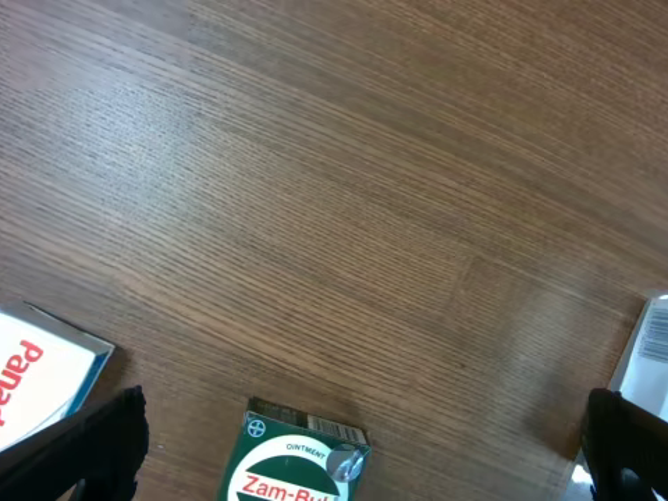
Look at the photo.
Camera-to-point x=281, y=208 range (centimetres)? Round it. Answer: 24 cm.
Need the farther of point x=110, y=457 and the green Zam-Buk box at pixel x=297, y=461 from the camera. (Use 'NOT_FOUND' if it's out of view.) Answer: The green Zam-Buk box at pixel x=297, y=461.
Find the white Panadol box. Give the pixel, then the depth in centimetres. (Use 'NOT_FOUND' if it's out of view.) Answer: x=6, y=397, 20 cm
